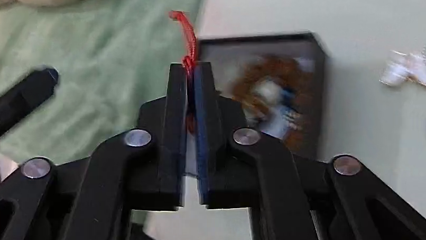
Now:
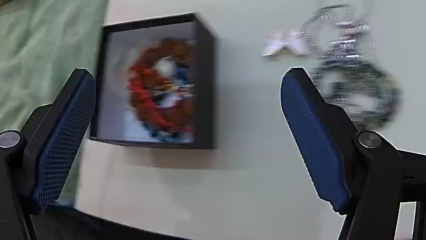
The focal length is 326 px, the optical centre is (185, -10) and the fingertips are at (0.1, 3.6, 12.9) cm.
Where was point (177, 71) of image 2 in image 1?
[283, 96]
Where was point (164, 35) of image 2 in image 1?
[269, 52]
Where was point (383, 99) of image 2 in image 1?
out of view
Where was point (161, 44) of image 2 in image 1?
[264, 62]
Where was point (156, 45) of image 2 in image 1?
[259, 63]
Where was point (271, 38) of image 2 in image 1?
[394, 62]
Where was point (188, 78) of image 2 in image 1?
[295, 106]
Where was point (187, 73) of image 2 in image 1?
[294, 100]
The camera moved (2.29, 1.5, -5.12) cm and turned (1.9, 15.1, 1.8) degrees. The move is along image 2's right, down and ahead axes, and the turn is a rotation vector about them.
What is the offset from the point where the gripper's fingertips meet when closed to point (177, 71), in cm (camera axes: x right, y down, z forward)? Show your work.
Same point in image 1: (283, 96)
Lens distortion: too large to triangulate
Estimated depth ≈ 30.7 cm
Right of the camera ≈ -0.8 cm
Down from the camera ≈ 7.8 cm
Offset = (right, down, depth) − fingertips = (-0.8, 7.8, 30.7) − (0.1, 3.6, 12.9) = (-0.9, 4.2, 17.8) cm
Is that point where the fingertips would close? no
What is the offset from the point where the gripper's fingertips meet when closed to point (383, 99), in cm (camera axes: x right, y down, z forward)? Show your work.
Same point in image 1: out of view, so can't triangulate
Estimated depth ≈ 22.5 cm
Right of the camera ≈ 16.6 cm
Down from the camera ≈ 9.2 cm
Offset = (right, down, depth) − fingertips = (16.6, 9.2, 22.5) − (0.1, 3.6, 12.9) = (16.5, 5.6, 9.6) cm
Is that point where the fingertips would close? no
